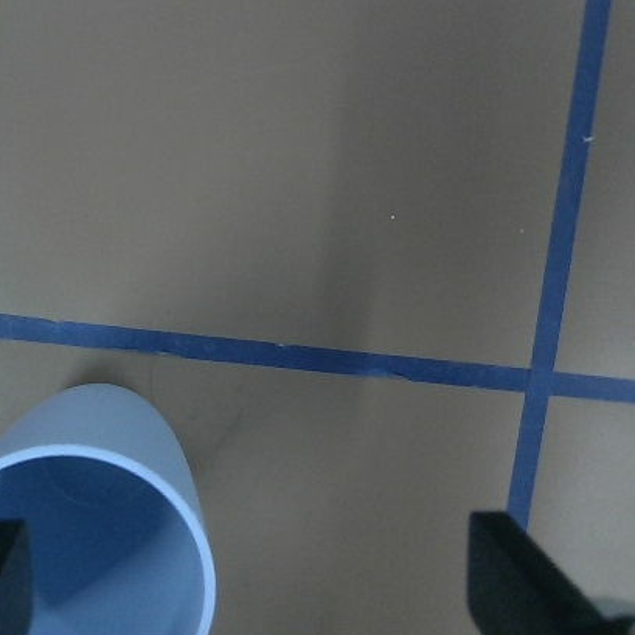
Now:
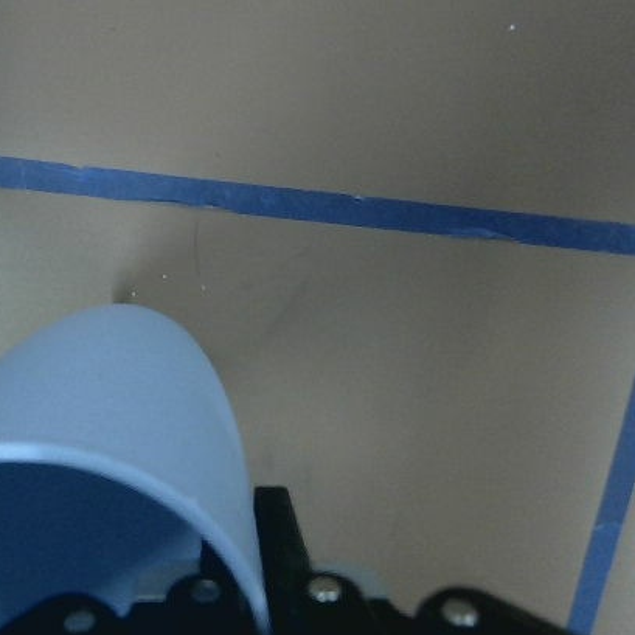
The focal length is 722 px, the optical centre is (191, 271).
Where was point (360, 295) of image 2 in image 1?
[286, 424]
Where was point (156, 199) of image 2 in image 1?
[119, 347]
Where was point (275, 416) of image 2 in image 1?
[218, 528]
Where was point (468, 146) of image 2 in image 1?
[365, 305]
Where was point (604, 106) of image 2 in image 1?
[467, 275]
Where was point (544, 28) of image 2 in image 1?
[418, 217]
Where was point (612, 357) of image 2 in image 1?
[489, 472]
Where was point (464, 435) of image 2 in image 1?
[375, 540]
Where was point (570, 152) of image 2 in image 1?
[444, 310]
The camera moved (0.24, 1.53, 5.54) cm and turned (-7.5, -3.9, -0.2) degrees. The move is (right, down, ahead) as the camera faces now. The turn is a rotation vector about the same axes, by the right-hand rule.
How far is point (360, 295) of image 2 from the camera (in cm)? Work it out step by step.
Match in image 1: (286, 424)
Lens distortion: small
With the camera's turn undone = (286, 424) rotated by (7.5, 3.9, 0.2) degrees = (334, 329)
Disparity in y = 329 - 295 = 34 px
Pixels from centre = 329 - 271 = 58 px
Depth = (focal length * move down - pixels from centre * move ahead) / disparity = (722 * 1.53 - 58 * 5.54) / 34 = (1104.66 - 321.32) / 34 = 783.34 / 34 = 23.0 cm
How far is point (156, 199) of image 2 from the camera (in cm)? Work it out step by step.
Match in image 1: (119, 347)
Lens distortion: small
With the camera's turn undone = (119, 347) rotated by (7.5, 3.9, 0.2) degrees = (169, 252)
Disparity in y = 252 - 199 = 53 px
Pixels from centre = 252 - 271 = -19 px
Depth = (focal length * move down - pixels from centre * move ahead) / disparity = (722 * 1.53 - (-19) * 5.54) / 53 = (1104.66 - (-105.26)) / 53 = 1209.92 / 53 = 22.8 cm
